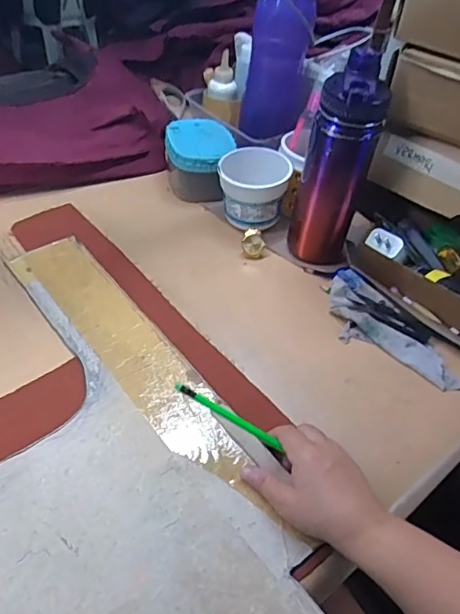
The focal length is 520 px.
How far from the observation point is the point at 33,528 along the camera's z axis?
15.38 inches

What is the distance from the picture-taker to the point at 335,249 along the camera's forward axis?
2.170 feet

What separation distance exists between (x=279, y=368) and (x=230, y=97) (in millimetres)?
447

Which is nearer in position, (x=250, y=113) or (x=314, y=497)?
(x=314, y=497)

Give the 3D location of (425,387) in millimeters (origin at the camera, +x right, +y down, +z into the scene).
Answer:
(200, 83, 532)

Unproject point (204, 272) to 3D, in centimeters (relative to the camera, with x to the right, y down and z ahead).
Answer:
(-3.1, -4.2, 62.5)

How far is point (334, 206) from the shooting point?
62.3 centimetres

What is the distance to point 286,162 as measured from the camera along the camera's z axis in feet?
2.204

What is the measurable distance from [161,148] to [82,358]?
37.2 cm

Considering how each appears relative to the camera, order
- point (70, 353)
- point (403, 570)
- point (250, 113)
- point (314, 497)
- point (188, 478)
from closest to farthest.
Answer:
point (403, 570), point (314, 497), point (188, 478), point (70, 353), point (250, 113)

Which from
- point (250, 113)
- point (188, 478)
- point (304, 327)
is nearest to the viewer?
point (188, 478)

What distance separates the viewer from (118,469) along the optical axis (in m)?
0.436

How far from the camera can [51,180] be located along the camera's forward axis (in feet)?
2.256

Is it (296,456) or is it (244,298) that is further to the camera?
(244,298)

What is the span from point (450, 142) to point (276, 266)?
23.3cm

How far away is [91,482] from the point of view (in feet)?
1.389

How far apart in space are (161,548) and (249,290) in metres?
0.309

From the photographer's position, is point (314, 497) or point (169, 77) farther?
point (169, 77)

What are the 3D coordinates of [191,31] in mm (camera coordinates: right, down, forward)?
(-64, -461, 892)

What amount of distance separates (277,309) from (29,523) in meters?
0.337

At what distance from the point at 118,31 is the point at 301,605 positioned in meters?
1.087

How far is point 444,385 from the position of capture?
0.535 metres

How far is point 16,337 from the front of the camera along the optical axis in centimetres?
53.2
